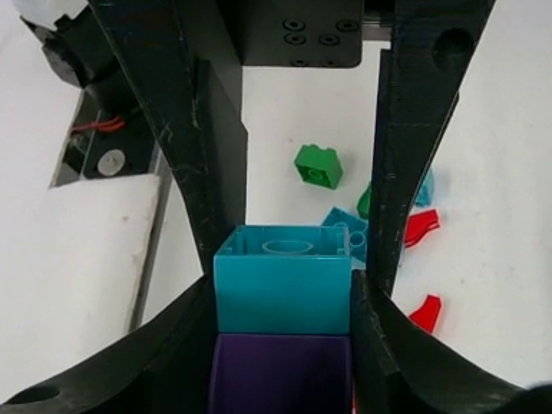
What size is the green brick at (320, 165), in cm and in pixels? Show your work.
Actual size ≈ 4.0 cm
Edge pixels: (296, 159), (342, 171)
Apparent size = sqrt((342 - 296)^2 + (171 - 159)^2) = 48 px
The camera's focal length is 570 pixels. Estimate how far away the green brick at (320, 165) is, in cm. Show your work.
Depth = focal length * actual size / apparent size = 570 * 4.0 / 48 = 47.5 cm
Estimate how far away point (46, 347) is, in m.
0.49
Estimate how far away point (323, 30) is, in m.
0.16
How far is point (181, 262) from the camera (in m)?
0.50
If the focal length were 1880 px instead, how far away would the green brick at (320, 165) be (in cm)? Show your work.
Depth = focal length * actual size / apparent size = 1880 * 4.0 / 48 = 156.7 cm
